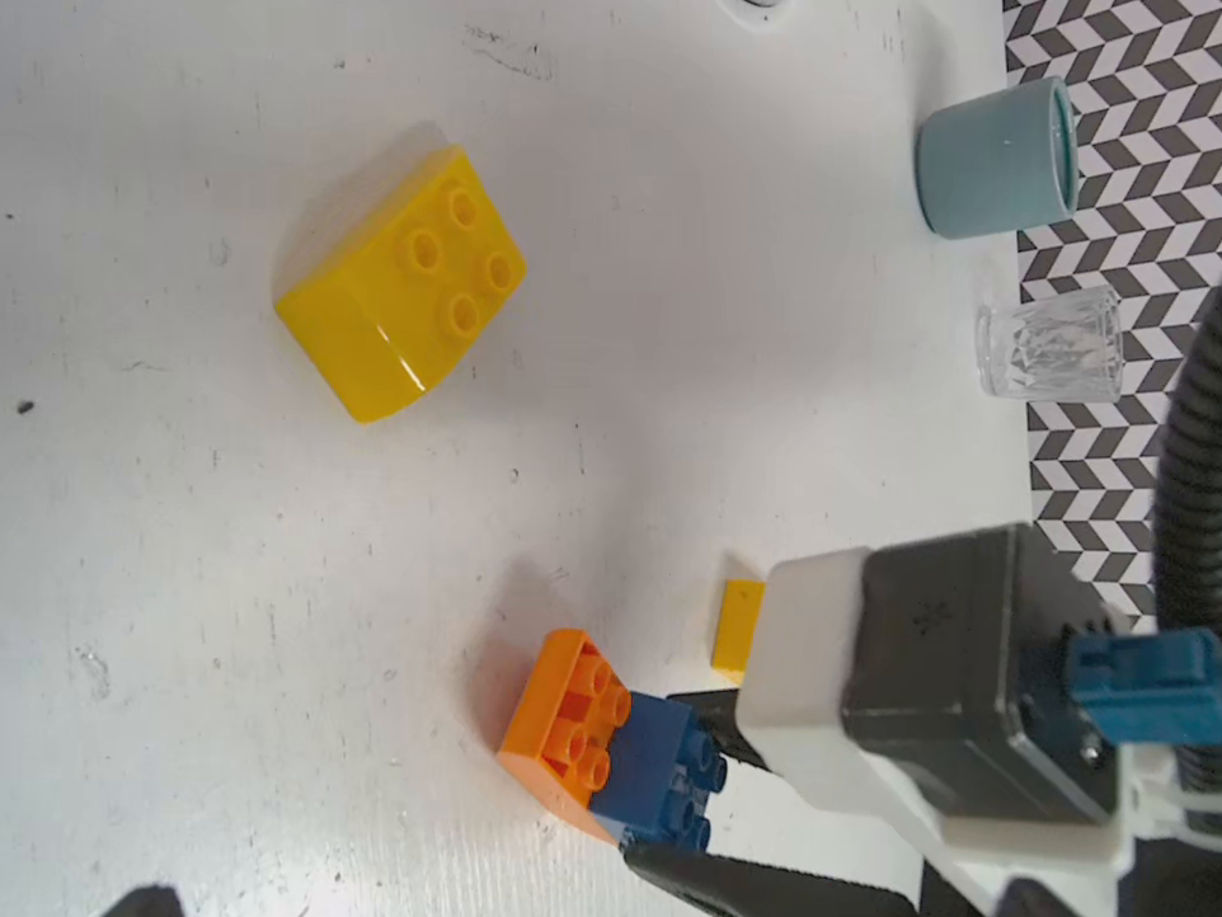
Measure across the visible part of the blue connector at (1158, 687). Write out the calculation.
Real size: about 1.4 cm
Edge pixels: (1158, 634), (1158, 743)
Size in the image = 743 - 634 = 109 px
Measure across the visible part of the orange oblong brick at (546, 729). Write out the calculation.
Real size: about 2.7 cm
Edge pixels: (509, 725), (611, 738)
Size in the image = sqrt((611 - 509)^2 + (738 - 725)^2) = 103 px
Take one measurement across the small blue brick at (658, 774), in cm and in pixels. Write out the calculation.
Real size: about 3.0 cm
Edge pixels: (609, 760), (715, 791)
Size in the image = sqrt((715 - 609)^2 + (791 - 760)^2) = 110 px
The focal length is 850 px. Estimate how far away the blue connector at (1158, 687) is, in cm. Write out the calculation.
Depth = focal length * real size / size in the image = 850 * 1.4 / 109 = 10.9 cm
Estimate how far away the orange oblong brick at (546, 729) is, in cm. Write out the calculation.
Depth = focal length * real size / size in the image = 850 * 2.7 / 103 = 22.3 cm
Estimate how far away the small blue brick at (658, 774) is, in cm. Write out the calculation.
Depth = focal length * real size / size in the image = 850 * 3.0 / 110 = 23.2 cm
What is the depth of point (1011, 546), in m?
0.121
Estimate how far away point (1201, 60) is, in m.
0.650
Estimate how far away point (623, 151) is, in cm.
28.9
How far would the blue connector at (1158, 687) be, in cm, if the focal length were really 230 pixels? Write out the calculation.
Depth = focal length * real size / size in the image = 230 * 1.4 / 109 = 3.0 cm
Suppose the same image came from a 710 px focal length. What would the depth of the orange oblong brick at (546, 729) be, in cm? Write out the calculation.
Depth = focal length * real size / size in the image = 710 * 2.7 / 103 = 18.6 cm
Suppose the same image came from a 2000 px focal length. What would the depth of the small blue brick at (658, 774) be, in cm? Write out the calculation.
Depth = focal length * real size / size in the image = 2000 * 3.0 / 110 = 54.5 cm
